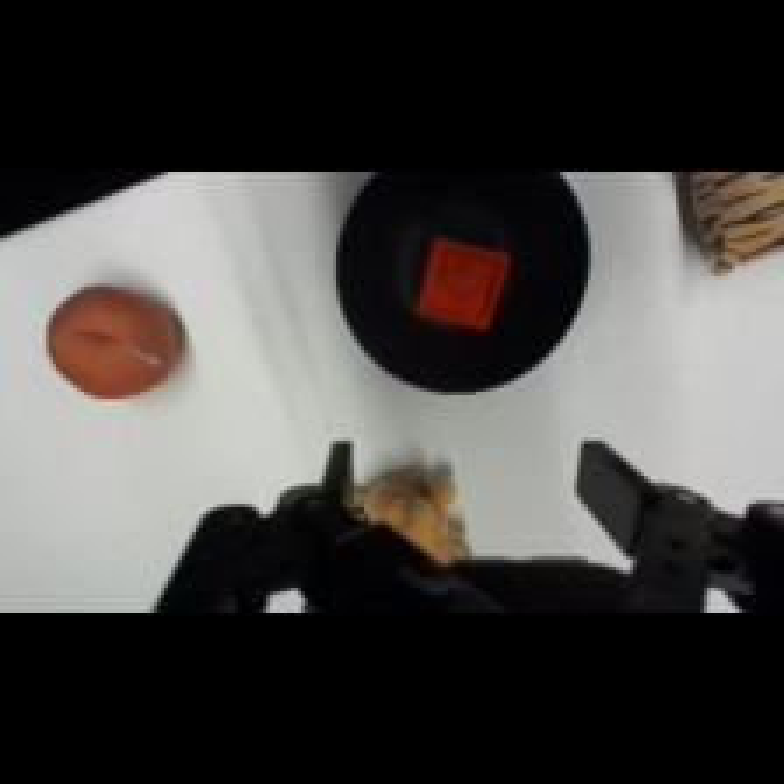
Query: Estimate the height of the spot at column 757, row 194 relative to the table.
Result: 0.063 meters
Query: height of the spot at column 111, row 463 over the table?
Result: 0.000 meters
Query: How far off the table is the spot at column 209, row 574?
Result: 0.303 meters
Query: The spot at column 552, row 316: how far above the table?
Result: 0.045 meters
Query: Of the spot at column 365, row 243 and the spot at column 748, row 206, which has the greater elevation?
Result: the spot at column 748, row 206
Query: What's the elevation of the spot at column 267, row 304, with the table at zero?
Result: 0.000 meters
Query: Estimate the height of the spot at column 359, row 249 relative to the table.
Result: 0.036 meters
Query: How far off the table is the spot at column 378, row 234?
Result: 0.019 meters
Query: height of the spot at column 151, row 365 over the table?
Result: 0.055 meters
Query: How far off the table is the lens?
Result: 0.372 meters
